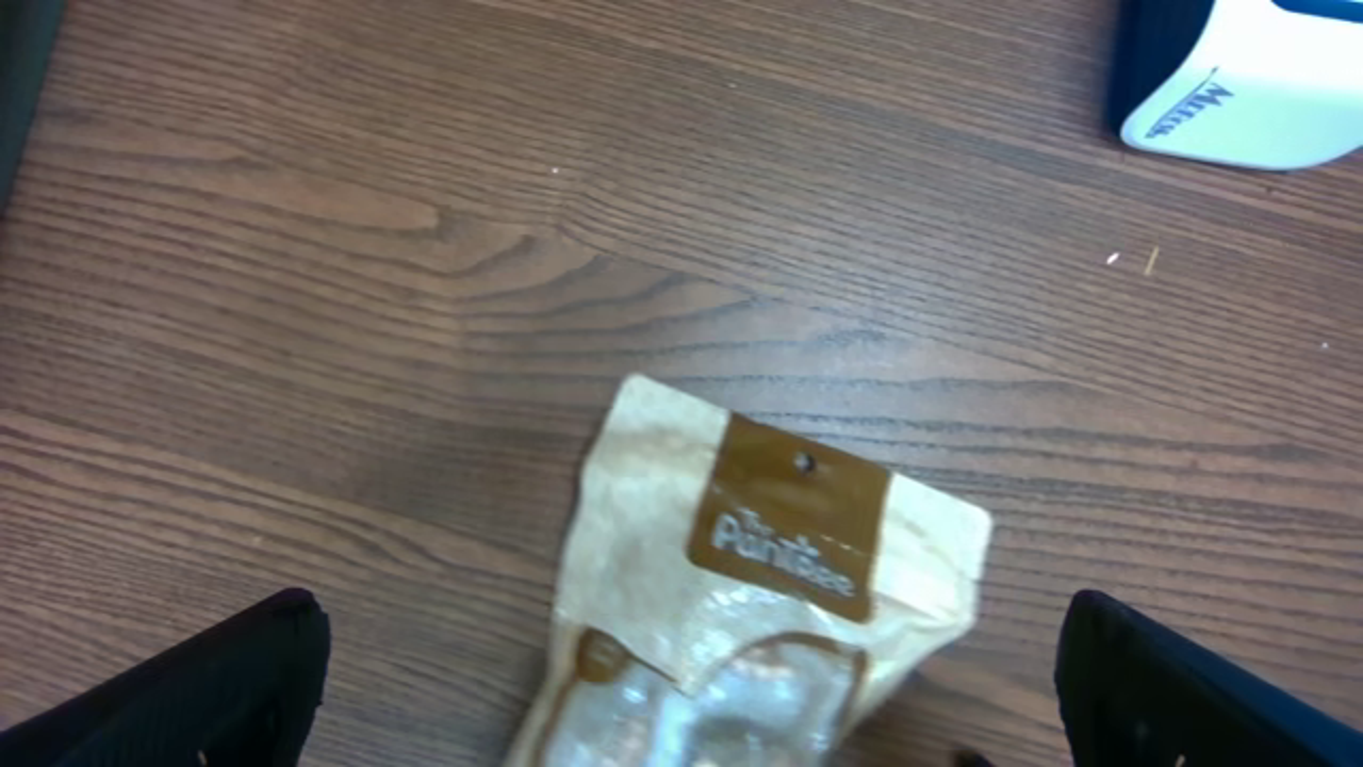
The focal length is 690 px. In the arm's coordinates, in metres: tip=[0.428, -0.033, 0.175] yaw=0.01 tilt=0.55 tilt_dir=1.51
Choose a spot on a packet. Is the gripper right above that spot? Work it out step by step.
Packet: pixel (769, 576)
Spot straight below the gripper: (661, 511)
Offset right in the picture: about 0.043 m
Offset up in the picture: about -0.024 m
Picture right, in the arm's axes = (cos(yaw), sin(yaw)) = (cos(0.01), sin(0.01)) = (1.000, 0.010)
Picture up, in the arm's axes = (-sin(yaw), cos(yaw)) = (-0.010, 1.000)
Move = offset right * picture right + offset up * picture up = 0.043 * (1.000, 0.010) + (-0.024) * (-0.010, 1.000) = (0.043, -0.024) m
New position = tip + move = (0.428, -0.033) + (0.043, -0.024) = (0.471, -0.057) m
Distance to move = sqrt(0.043^2 + (-0.024)^2) = 0.049 m
Lined up (within 0.02 m)? 0.049 >= 0.02, so no
